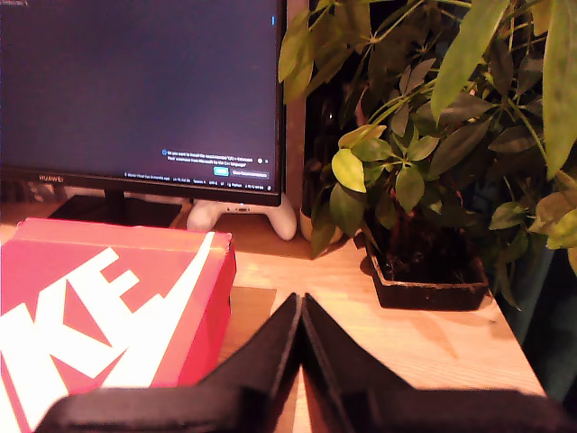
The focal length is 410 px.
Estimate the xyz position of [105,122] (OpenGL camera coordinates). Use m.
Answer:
(-0.205, 0.103, -0.447)

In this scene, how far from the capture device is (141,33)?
1.312ft

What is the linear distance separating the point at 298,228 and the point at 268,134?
0.709 feet

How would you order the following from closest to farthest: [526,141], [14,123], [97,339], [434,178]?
[97,339], [526,141], [434,178], [14,123]

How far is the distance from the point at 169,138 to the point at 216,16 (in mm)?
134

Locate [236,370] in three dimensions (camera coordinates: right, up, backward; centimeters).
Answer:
(-1.2, -3.2, -8.4)

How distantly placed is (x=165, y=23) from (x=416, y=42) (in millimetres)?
292

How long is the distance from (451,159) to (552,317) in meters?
0.444

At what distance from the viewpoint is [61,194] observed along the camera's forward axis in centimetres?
67.1

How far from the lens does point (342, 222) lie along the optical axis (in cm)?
44.9

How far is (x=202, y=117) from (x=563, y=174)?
1.115ft

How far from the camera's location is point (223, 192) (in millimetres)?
462

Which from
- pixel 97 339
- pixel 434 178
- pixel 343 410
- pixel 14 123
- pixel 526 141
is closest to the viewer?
pixel 343 410

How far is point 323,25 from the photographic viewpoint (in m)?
0.412

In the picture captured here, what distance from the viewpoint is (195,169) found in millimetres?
455

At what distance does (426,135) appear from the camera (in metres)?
0.381

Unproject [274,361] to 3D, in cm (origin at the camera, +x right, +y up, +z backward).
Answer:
(-0.4, -3.1, -8.8)

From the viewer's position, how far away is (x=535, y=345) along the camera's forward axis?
0.692m

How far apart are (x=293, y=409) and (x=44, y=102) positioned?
1.343 ft

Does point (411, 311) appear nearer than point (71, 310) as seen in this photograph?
No

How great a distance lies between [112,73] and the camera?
16.62 inches

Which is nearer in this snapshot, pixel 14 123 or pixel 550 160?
pixel 550 160

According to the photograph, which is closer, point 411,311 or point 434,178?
point 434,178
